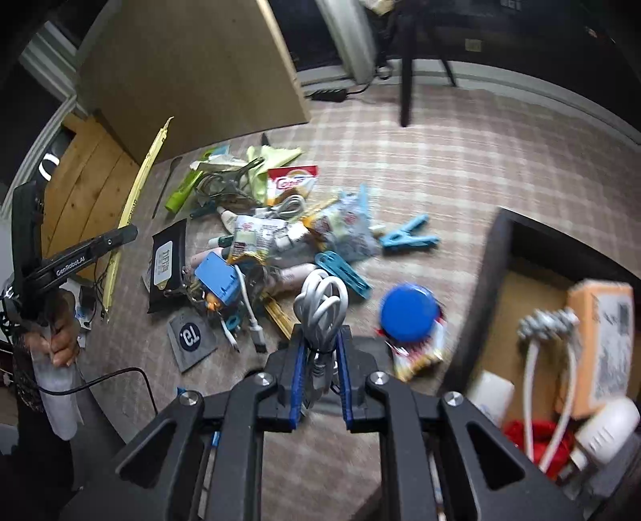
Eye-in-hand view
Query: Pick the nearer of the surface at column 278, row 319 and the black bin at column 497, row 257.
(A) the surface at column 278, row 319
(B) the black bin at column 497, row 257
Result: (B) the black bin at column 497, row 257
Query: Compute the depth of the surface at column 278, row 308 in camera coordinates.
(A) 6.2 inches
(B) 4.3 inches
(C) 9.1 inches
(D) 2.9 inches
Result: (C) 9.1 inches
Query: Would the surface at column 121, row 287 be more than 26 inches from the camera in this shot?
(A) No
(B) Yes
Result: (A) No
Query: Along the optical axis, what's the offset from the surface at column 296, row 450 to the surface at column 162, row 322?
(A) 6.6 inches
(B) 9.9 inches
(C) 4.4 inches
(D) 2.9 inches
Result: (C) 4.4 inches
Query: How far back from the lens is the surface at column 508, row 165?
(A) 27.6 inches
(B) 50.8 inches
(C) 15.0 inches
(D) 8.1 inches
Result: (D) 8.1 inches
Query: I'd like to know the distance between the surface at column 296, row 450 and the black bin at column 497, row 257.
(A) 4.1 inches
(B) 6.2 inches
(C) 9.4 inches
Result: (C) 9.4 inches
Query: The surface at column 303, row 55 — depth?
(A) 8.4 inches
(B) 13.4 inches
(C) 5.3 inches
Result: (B) 13.4 inches
